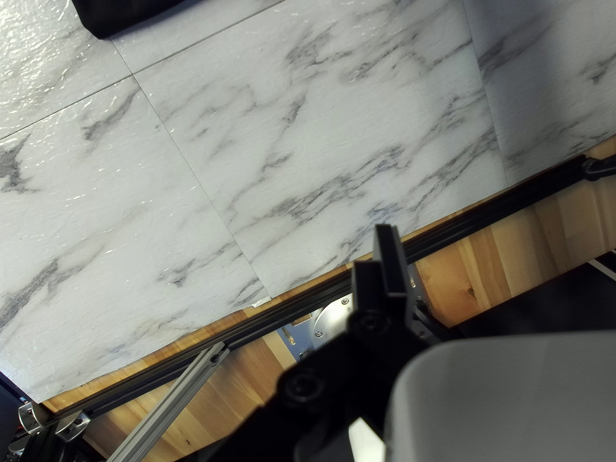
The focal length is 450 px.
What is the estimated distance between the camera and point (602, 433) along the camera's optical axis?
2.40 inches

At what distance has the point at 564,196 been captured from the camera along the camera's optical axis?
0.538 m

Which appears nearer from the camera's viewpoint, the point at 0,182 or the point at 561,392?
the point at 561,392

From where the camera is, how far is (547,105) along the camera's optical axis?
0.478 m

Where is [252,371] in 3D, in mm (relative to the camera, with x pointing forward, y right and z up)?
(589, -72, -183)

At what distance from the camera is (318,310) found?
553 millimetres

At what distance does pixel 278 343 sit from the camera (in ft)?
1.877

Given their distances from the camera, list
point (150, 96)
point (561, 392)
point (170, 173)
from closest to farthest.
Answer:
point (561, 392) → point (150, 96) → point (170, 173)

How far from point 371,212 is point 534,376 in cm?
43.8

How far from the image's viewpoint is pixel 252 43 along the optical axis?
1.357ft

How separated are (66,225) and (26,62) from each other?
0.153m

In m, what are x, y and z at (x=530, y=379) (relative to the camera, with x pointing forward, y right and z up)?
(0.070, 0.036, -0.024)

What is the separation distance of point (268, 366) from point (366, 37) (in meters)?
0.410

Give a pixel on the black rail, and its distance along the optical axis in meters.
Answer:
[490,209], 0.521 meters

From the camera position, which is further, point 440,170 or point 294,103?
point 440,170

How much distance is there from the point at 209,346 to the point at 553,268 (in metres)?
0.456

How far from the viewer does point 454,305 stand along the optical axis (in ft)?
1.933

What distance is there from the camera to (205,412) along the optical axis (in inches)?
23.94
